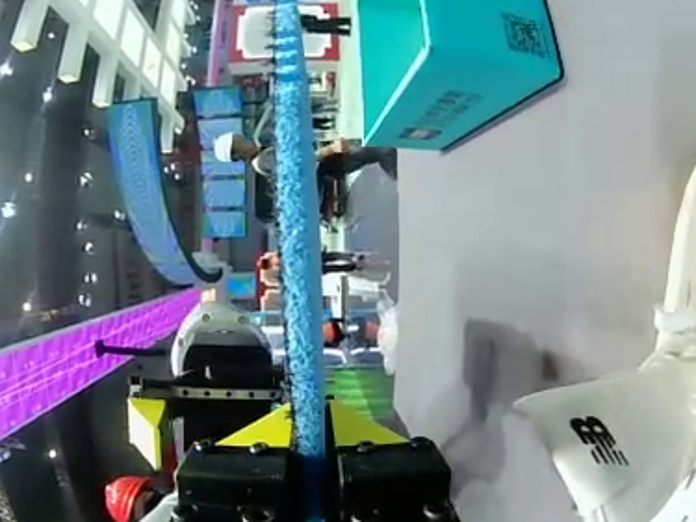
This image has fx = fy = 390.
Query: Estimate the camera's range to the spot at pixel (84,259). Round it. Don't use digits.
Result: six hundred twenty-seven centimetres
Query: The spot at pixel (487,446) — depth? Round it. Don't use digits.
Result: forty-seven centimetres
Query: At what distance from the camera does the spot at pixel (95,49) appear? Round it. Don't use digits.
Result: five hundred sixty-one centimetres
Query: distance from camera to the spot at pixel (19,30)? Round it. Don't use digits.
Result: three hundred sixty-six centimetres
